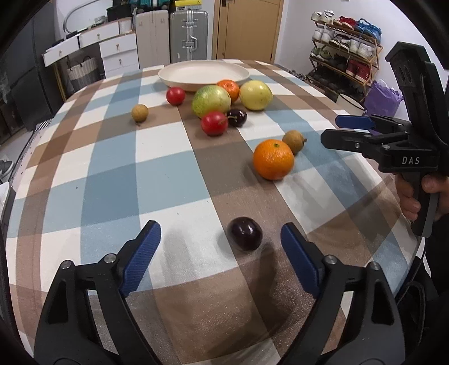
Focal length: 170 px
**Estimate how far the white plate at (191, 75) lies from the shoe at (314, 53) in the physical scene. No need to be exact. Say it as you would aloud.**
one hundred fifty-six centimetres

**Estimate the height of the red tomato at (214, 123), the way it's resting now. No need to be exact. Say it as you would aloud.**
three centimetres

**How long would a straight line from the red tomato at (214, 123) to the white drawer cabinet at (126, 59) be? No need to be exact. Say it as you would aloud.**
one hundred sixty centimetres

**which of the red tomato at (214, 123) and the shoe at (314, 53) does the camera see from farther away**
the shoe

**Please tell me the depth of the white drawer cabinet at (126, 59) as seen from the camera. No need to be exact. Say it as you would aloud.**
one hundred twelve centimetres

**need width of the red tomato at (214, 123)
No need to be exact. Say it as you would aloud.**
three centimetres

